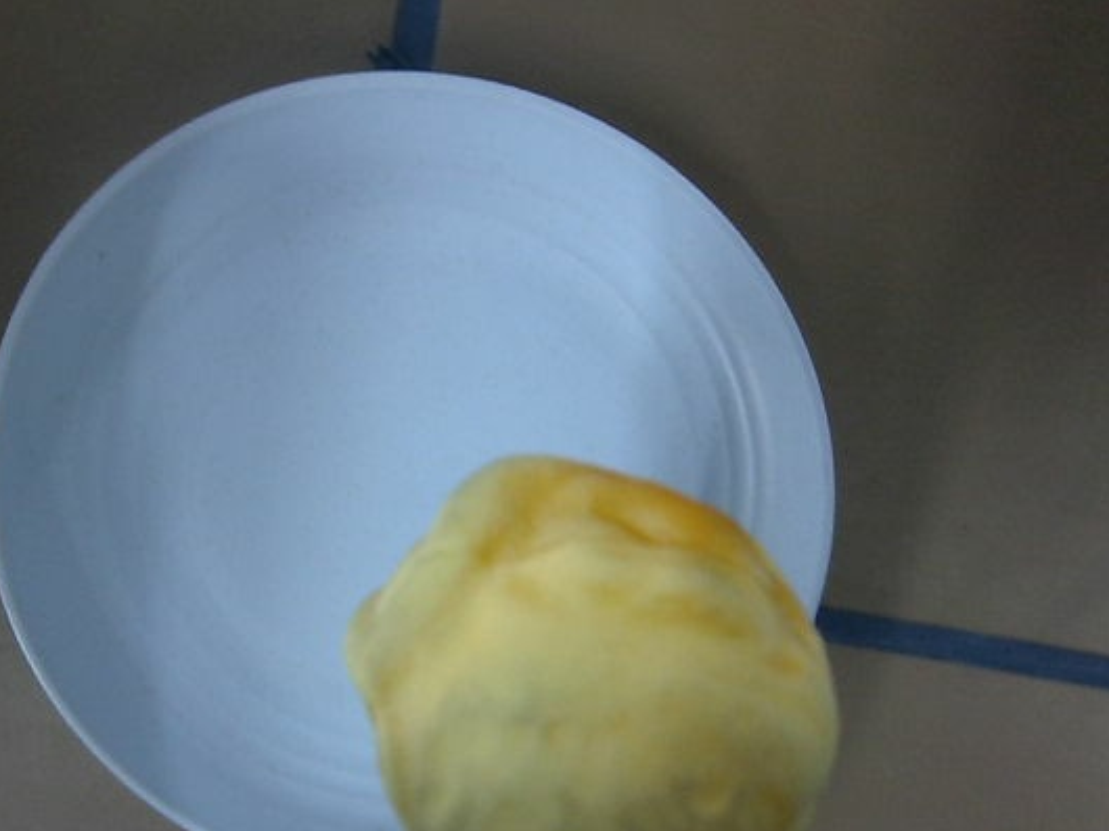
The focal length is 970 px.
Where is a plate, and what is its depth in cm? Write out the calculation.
Location: (363, 287)
Edge pixels: (25, 652), (731, 226)
Apparent size = √((731 - 25)² + (652 - 226)²) = 825 px
Actual size ≈ 19.6 cm
Distance from the camera = focal length × actual size / apparent size = 970 × 19.6 / 825 = 23.0 cm
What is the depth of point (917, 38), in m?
0.231
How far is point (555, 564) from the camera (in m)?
0.157
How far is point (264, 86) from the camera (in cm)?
23.5
